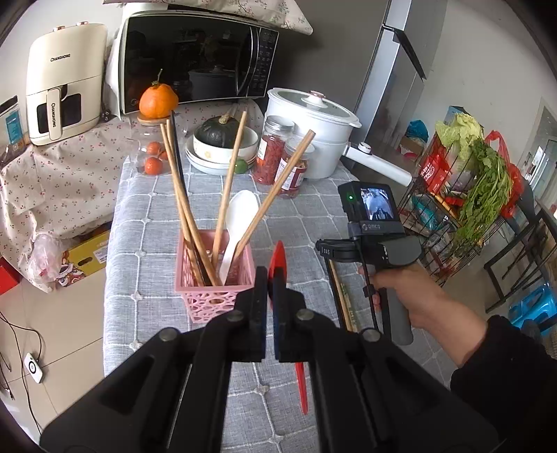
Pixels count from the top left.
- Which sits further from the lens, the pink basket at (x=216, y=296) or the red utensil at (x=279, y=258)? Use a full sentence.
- Between the red utensil at (x=279, y=258) and the pink basket at (x=216, y=296), the greater distance from the camera belongs to the pink basket.
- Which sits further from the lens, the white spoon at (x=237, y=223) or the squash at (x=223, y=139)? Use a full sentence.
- Between the squash at (x=223, y=139) and the white spoon at (x=237, y=223), the greater distance from the camera belongs to the squash.
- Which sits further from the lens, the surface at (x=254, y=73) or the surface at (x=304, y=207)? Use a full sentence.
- Between the surface at (x=304, y=207) and the surface at (x=254, y=73), the greater distance from the camera belongs to the surface at (x=254, y=73).
